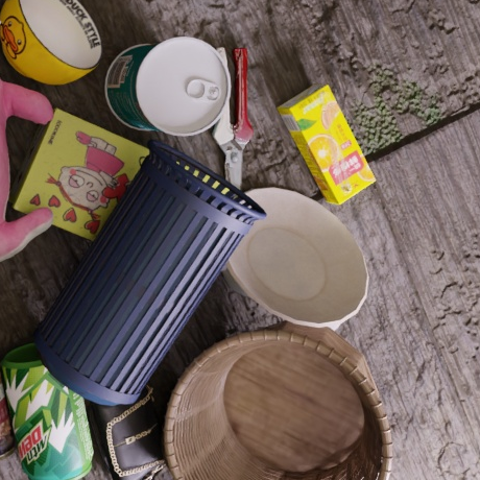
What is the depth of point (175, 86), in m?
0.983
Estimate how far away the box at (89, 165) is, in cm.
106.8
